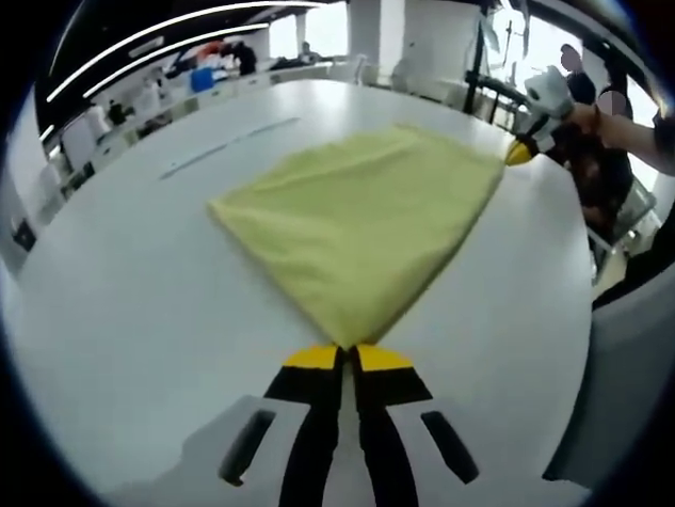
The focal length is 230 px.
- camera to the spot at pixel x=383, y=407 distance pls
- 6.1 cm
- Does the spot at pixel x=212, y=284 appear closer to the camera than the spot at pixel x=385, y=107 in this picture? True or false?
- True
- Quick check: how far is the spot at pixel x=212, y=284 from the spot at pixel x=299, y=123?
- 34.1 cm
- Which sits closer to the camera, the spot at pixel x=428, y=303 or the spot at pixel x=299, y=123, in this frame?
- The spot at pixel x=428, y=303
- Quick sanity check: the spot at pixel x=437, y=100 more than 200 cm out from the camera? True or false?
- True
